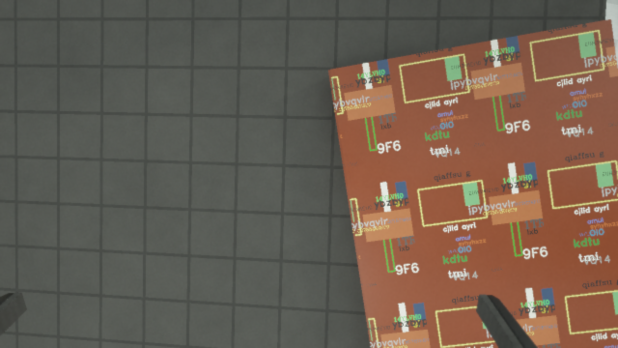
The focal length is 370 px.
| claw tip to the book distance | 146 mm |
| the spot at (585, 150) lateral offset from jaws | Right by 143 mm |
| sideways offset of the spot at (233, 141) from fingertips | Left by 29 mm |
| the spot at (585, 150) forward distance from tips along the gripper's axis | 107 mm |
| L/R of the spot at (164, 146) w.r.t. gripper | Left |
